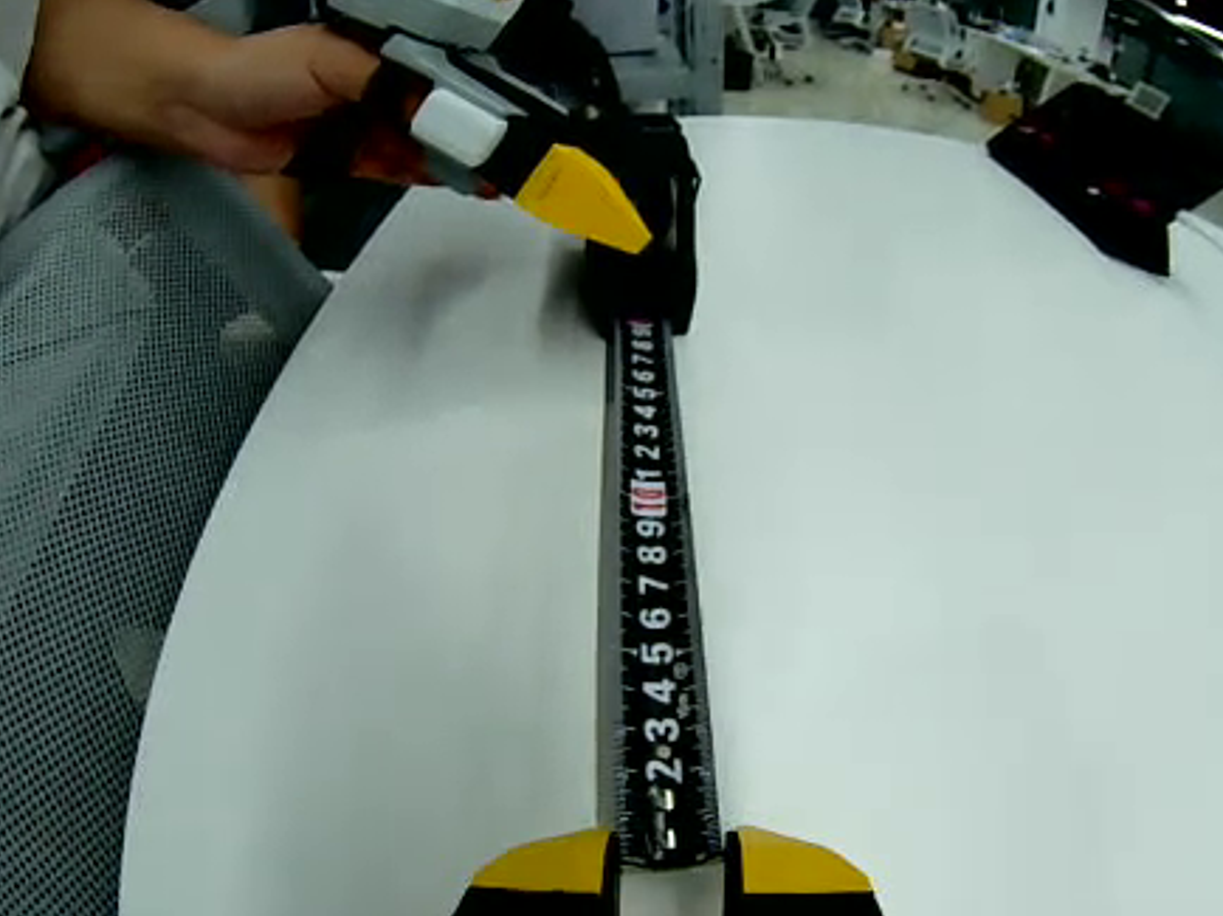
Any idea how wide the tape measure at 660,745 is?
roughly 25 mm

